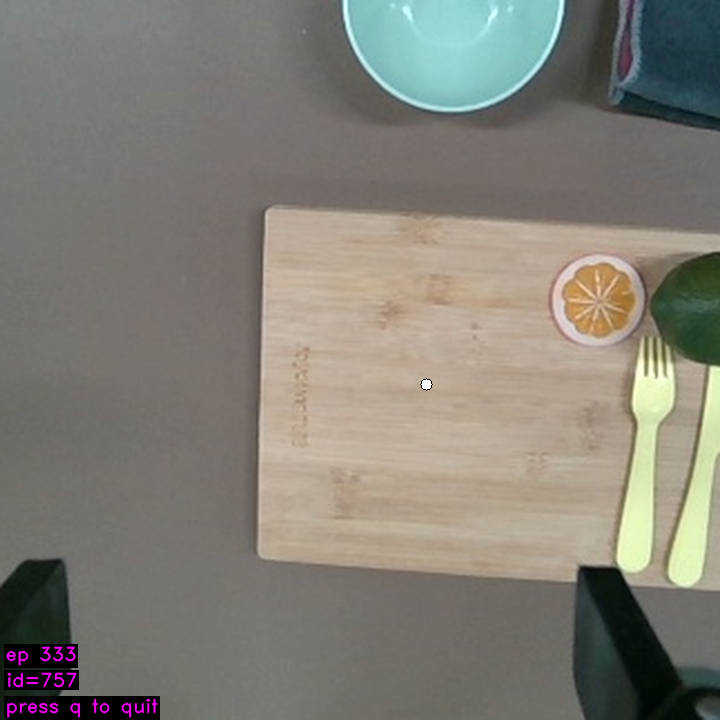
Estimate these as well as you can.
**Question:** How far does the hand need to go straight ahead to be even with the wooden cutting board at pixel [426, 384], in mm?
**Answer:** 381 mm

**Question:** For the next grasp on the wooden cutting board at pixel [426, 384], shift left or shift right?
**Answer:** right

